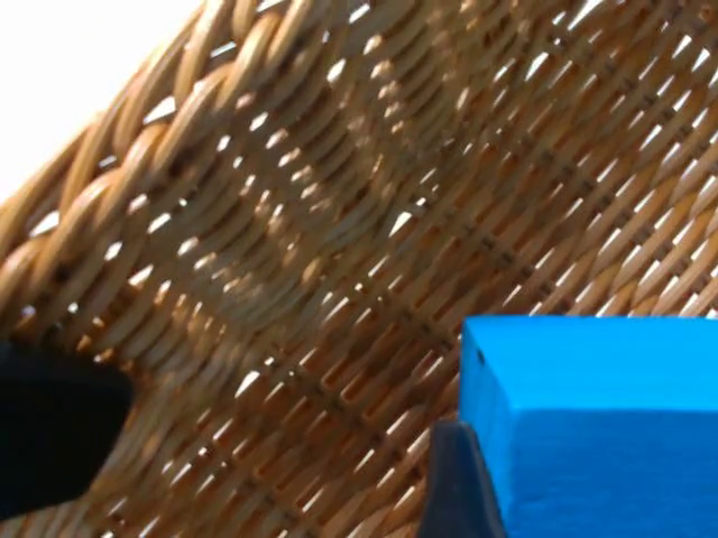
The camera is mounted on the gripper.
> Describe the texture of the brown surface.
Woven strands with small gaps
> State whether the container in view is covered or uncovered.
It is uncovered, with its inside in plain view.
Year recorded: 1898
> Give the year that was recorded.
1898
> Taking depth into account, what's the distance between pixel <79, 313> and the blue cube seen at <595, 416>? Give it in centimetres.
Approx. 7.6 cm.
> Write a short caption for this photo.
A bright blue block sits in a brown wicker basket, seen from close above.
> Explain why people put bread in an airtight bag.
It slows the bread from drying out and going stale.
